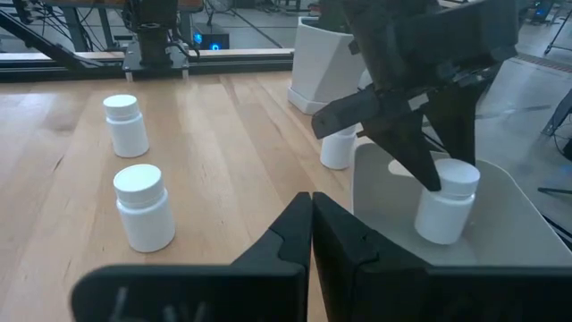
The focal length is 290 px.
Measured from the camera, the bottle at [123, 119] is 34.0 cm away.
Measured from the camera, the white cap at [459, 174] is 23.9 cm away.
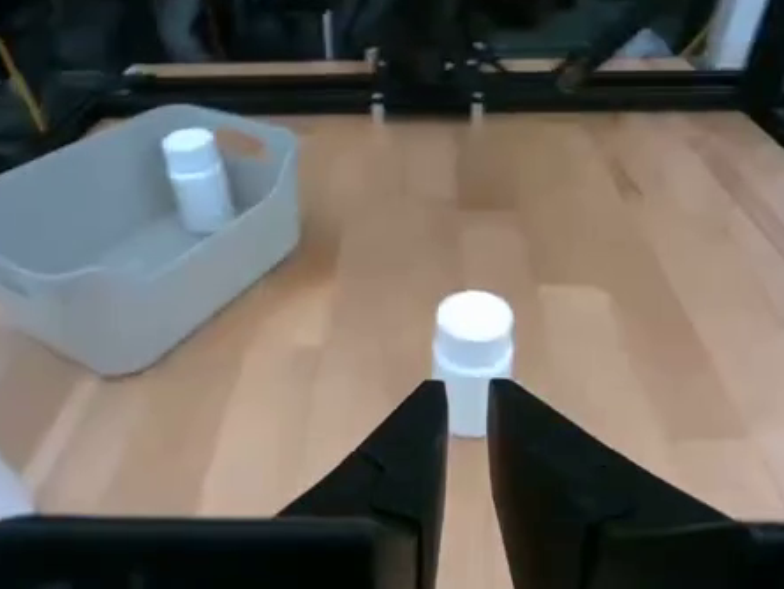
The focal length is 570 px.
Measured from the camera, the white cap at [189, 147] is 40.2 cm away.
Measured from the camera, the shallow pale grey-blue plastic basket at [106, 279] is 28.9 cm away.
